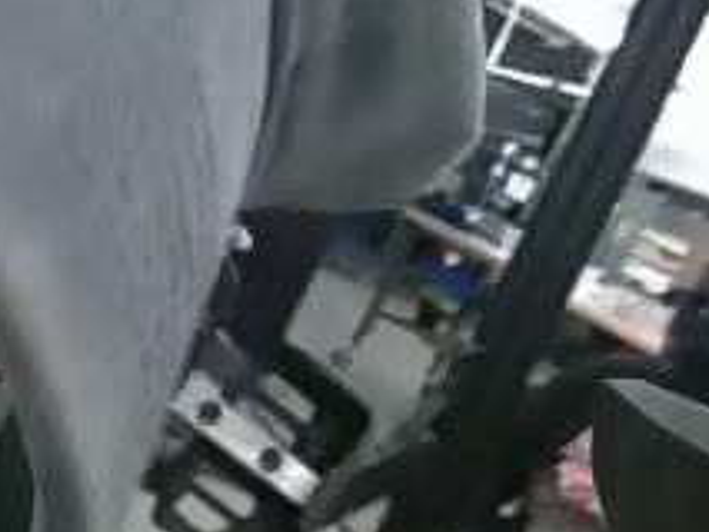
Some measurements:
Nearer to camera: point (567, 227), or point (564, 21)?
point (567, 227)
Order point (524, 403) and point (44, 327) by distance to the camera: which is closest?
point (44, 327)
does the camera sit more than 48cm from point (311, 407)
no
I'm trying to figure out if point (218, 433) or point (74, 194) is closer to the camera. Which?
point (74, 194)
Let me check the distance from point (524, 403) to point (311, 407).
roughly 44.8cm
